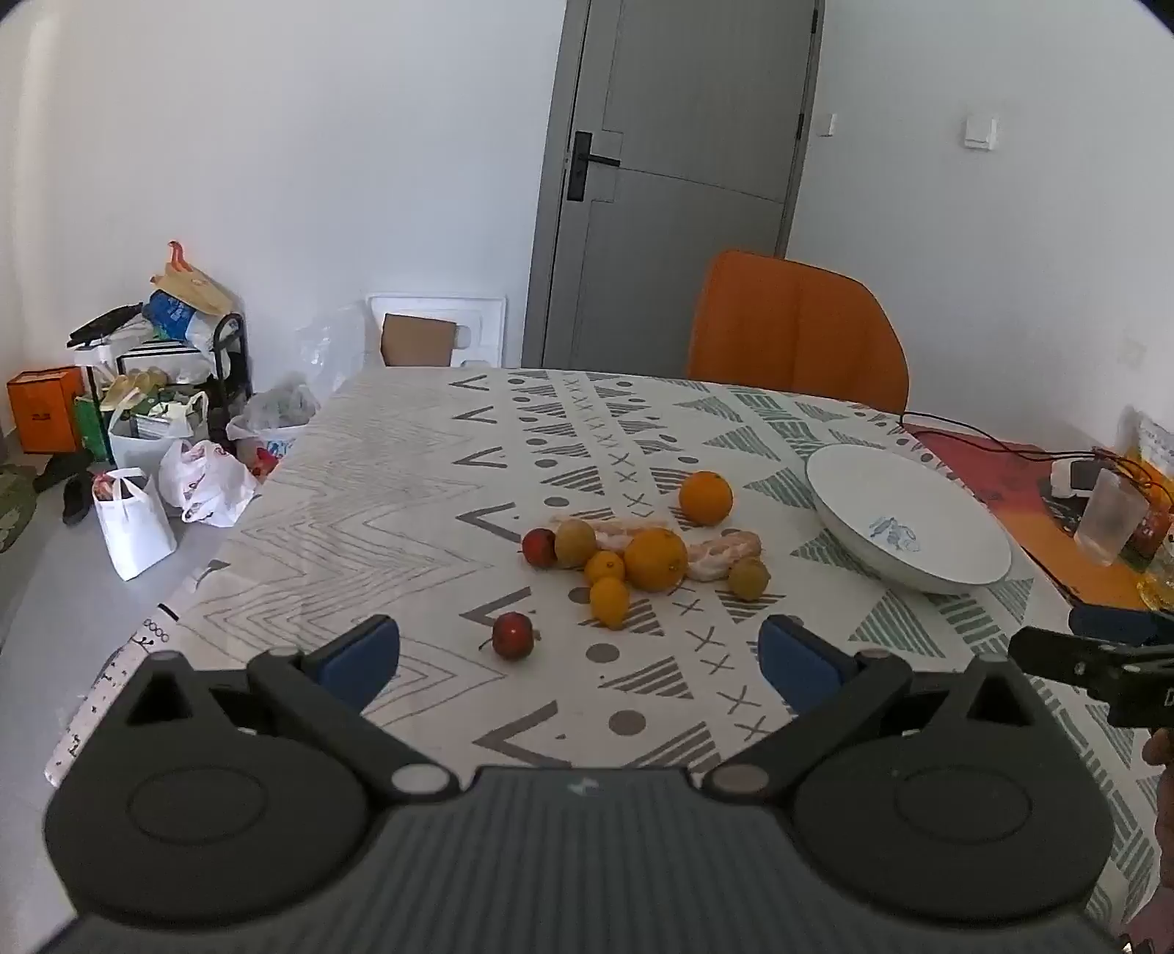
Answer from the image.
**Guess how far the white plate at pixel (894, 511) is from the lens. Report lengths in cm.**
Roughly 45.4 centimeters from the viewpoint.

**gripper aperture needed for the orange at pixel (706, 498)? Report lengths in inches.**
It's about 1.6 inches across.

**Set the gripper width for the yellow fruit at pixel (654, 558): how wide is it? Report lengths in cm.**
Something like 3.9 centimeters.

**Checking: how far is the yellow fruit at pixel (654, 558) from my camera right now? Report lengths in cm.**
Approximately 32.4 centimeters.

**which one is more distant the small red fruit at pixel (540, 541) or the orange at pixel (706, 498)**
That would be the orange.

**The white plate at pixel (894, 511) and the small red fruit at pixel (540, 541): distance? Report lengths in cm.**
It comes to 34.1 centimeters.

